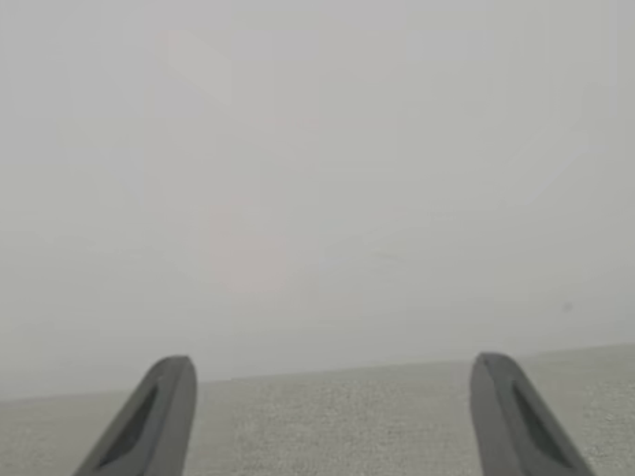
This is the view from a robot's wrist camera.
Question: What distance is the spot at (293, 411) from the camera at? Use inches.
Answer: 15.7

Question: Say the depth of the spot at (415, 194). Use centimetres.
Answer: 55.0

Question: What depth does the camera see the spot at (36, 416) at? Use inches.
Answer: 17.3

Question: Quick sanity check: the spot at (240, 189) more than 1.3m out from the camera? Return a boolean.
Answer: false

